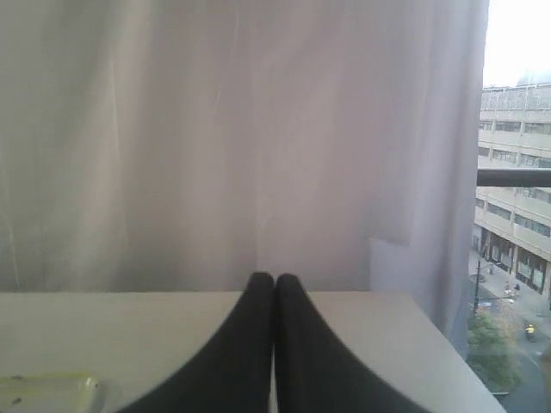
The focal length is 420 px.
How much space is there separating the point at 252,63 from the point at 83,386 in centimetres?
54.2

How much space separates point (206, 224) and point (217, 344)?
0.739 m

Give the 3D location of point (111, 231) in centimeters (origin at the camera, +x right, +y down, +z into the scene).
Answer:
(-30.9, 8.3, 80.9)

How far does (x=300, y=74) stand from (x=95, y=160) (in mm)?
401

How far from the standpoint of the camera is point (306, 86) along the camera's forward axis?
75.0cm

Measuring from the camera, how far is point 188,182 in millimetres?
786

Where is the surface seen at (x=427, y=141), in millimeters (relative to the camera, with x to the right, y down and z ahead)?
(279, -85, 778)

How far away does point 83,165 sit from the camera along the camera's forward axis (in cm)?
77.8

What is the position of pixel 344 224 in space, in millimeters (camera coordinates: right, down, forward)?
(134, 69, 809)

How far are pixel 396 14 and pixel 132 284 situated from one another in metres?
0.693

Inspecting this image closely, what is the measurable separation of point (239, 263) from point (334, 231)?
19.3cm

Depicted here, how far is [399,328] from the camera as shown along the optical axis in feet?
2.135

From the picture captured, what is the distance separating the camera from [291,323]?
0.274 ft

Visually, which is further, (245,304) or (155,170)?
(155,170)

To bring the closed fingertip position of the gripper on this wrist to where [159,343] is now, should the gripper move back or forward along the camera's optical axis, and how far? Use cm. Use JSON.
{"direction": "forward", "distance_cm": 48.6}

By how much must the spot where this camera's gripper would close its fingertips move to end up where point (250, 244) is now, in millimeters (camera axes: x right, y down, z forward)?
(-45, 77, 694)

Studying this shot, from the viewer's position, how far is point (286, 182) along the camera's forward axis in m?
0.789

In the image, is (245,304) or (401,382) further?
(401,382)

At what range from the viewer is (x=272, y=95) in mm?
752

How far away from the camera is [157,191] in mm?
790

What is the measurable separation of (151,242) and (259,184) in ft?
0.775

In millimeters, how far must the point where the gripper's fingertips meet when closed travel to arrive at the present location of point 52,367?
553

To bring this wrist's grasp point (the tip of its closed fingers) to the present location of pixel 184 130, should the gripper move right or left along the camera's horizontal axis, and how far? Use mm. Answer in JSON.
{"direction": "left", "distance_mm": 161}

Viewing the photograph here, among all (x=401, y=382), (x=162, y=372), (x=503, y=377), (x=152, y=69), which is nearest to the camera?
(x=162, y=372)

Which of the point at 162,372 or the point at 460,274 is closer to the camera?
the point at 162,372

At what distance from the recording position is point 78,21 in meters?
0.720

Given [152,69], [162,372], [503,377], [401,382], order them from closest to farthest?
[162,372] < [401,382] < [152,69] < [503,377]
